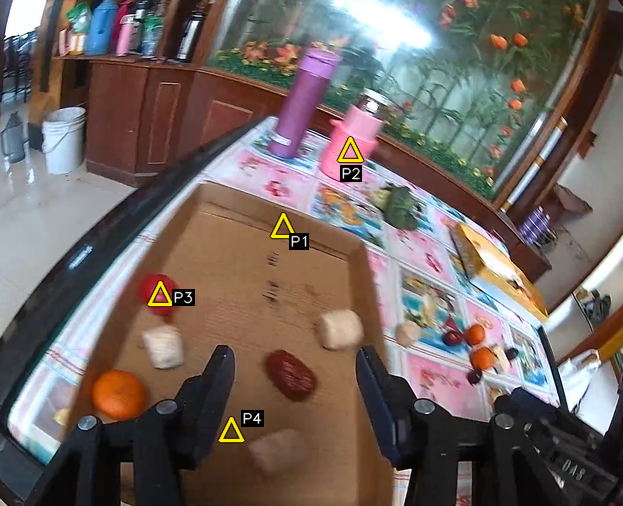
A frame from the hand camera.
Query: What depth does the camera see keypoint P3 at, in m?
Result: 0.187
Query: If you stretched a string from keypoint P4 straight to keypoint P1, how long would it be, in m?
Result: 0.227
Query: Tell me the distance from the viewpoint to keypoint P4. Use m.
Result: 0.159
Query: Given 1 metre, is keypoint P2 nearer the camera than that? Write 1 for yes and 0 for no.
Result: 1
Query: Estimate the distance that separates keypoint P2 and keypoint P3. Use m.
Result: 0.418
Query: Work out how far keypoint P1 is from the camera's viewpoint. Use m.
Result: 0.328
